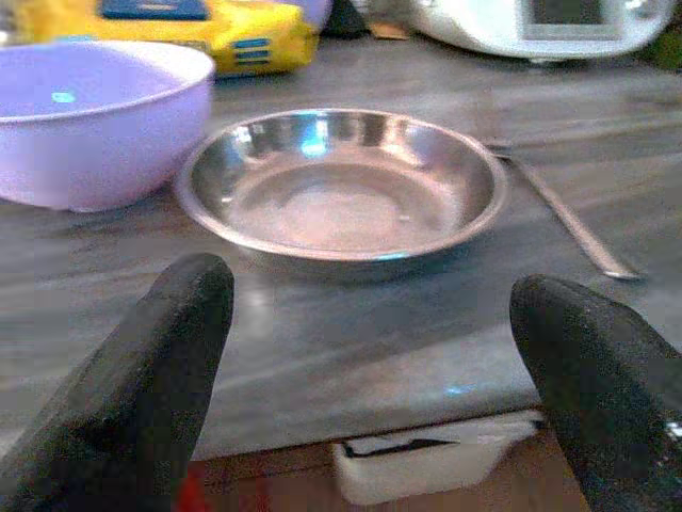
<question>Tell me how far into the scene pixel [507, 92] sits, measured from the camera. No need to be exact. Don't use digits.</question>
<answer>forty-one centimetres</answer>
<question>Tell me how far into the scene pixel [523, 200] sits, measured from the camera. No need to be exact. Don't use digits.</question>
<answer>twenty-five centimetres</answer>
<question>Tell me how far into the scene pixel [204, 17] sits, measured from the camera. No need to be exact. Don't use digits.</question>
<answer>thirty-nine centimetres</answer>
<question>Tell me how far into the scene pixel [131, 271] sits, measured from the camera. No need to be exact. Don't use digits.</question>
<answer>nineteen centimetres</answer>
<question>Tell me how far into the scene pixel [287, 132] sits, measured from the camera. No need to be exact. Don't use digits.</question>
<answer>twenty-six centimetres</answer>
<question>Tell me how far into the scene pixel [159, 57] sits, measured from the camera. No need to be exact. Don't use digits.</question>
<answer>twenty-six centimetres</answer>
